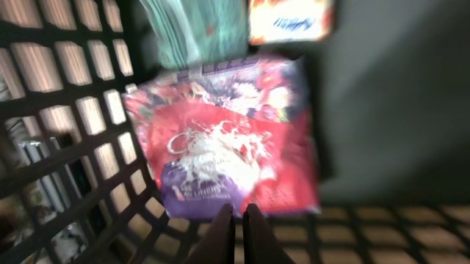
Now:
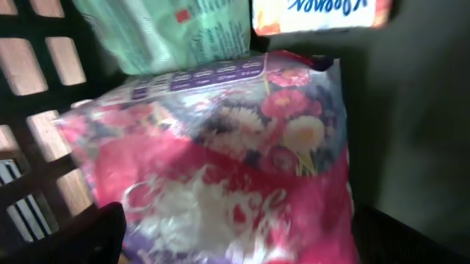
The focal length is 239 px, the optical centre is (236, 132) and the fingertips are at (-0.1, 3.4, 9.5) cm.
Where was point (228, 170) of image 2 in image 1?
[237, 121]
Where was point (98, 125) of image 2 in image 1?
[155, 97]
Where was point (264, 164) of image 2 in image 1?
[258, 116]
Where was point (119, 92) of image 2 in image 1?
[168, 77]
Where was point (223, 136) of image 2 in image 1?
[234, 100]
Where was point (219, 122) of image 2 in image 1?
[232, 92]
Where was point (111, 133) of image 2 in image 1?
[164, 102]
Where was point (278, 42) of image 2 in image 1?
[263, 49]
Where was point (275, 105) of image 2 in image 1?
[265, 81]
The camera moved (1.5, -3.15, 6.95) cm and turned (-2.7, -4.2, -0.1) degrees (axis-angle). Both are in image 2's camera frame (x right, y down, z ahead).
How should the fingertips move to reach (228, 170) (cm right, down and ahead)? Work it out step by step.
In image 1: (237, 121)
Lens distortion: small
Without the rotation = (237, 121) rotated by (2.7, 4.2, 0.1) degrees = (255, 110)
Parallax in y = 110 - 170 = -60 px
Pixels from centre = 110 - 132 = -22 px
Depth = (focal length * move down - pixels from centre * move ahead) / parallax = (239 * (-3.15) - (-22) * 6.95) / (-60) = (-752.85 - (-152.9)) / (-60) = -599.95 / (-60) = 10.0 cm
Right of the camera = (x - centre x) * depth / focal length = (228 - 236) * 10.0 / 239 = -0.3 cm
Down from the camera = (y - centre y) * depth / focal length = (170 - 132) * 10.0 / 239 = 1.6 cm
From the fingertips = (right, down, depth) - fingertips = (-0.3, 1.6, 10.0) - (-0.1, 3.4, 9.5) = (-0.2, -1.8, 0.5) cm
Between the fingers? maybe
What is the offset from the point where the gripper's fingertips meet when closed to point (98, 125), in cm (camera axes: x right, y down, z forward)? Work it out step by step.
In image 1: (155, 97)
Lens distortion: small
Without the rotation = (155, 97) rotated by (2.7, 4.2, 0.1) degrees = (174, 86)
Parallax in x = 174 - 98 = 76 px
Pixels from centre = 174 - 236 = -62 px
Depth = (focal length * move right - pixels from centre * move ahead) / parallax = (239 * 1.5 - (-62) * 6.95) / 76 = (358.5 - (-430.9)) / 76 = 789.4 / 76 = 10.4 cm
Right of the camera = (x - centre x) * depth / focal length = (98 - 236) * 10.4 / 239 = -6.0 cm
Down from the camera = (y - centre y) * depth / focal length = (125 - 132) * 10.4 / 239 = -0.3 cm
From the fingertips = (right, down, depth) - fingertips = (-6.0, -0.3, 10.4) - (-0.1, 3.4, 9.5) = (-5.9, -3.7, 0.9) cm
Between the fingers? no
